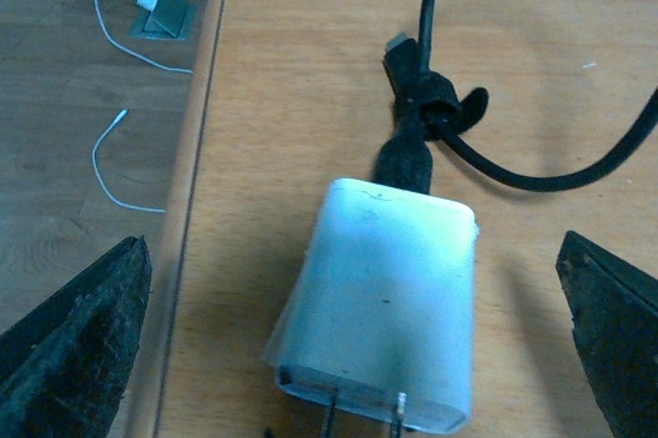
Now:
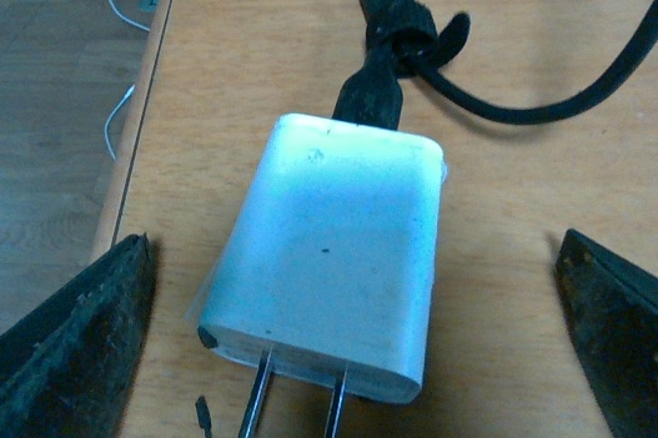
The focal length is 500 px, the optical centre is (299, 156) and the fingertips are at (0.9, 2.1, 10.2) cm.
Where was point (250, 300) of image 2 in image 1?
[326, 343]
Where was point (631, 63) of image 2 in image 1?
[633, 142]
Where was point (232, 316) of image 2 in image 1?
[312, 357]
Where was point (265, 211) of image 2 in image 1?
[330, 265]
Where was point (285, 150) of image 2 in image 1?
[342, 211]
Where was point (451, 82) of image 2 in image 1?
[472, 149]
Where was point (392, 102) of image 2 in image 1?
[425, 168]
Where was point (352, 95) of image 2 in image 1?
[391, 159]
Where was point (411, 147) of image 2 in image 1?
[450, 212]
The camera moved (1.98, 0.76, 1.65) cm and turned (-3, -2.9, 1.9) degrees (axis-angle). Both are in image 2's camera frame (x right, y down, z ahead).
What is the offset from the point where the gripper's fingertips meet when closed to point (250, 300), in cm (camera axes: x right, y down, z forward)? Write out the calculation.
Match in image 1: (326, 343)
Lens distortion: small
Without the rotation = (326, 343) rotated by (3, 2.9, -1.9) degrees = (356, 313)
Disparity in x = 356 - 250 = 106 px
Pixels from centre = 356 - 299 = 57 px
Depth = (focal length · move right - pixels from centre · move ahead) / disparity = (500 · 1.98 - 57 · 1.65) / 106 = (990 - 94.05) / 106 = 895.95 / 106 = 8.5 cm
Right of the camera = (x - centre x) · depth / focal length = (250 - 299) · 8.5 / 500 = -0.8 cm
Down from the camera = (y - centre y) · depth / focal length = (300 - 156) · 8.5 / 500 = 2.4 cm
Offset = (right, down, depth) - fingertips = (-0.8, 2.4, 8.5) - (0.9, 2.1, 10.2) = (-1.7, 0.3, -1.7) cm
Is that point where the fingertips would close? yes
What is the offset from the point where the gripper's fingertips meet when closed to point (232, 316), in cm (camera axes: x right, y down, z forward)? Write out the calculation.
Match in image 1: (312, 357)
Lens distortion: small
Without the rotation = (312, 357) rotated by (3, 2.9, -1.9) degrees = (343, 327)
Disparity in x = 343 - 232 = 111 px
Pixels from centre = 343 - 299 = 44 px
Depth = (focal length · move right - pixels from centre · move ahead) / disparity = (500 · 1.98 - 44 · 1.65) / 111 = (990 - 72.6) / 111 = 917.4 / 111 = 8.3 cm
Right of the camera = (x - centre x) · depth / focal length = (232 - 299) · 8.3 / 500 = -1.1 cm
Down from the camera = (y - centre y) · depth / focal length = (316 - 156) · 8.3 / 500 = 2.7 cm
Offset = (right, down, depth) - fingertips = (-1.1, 2.7, 8.3) - (0.9, 2.1, 10.2) = (-2.0, 0.6, -1.9) cm
Is that point where the fingertips would close? maybe
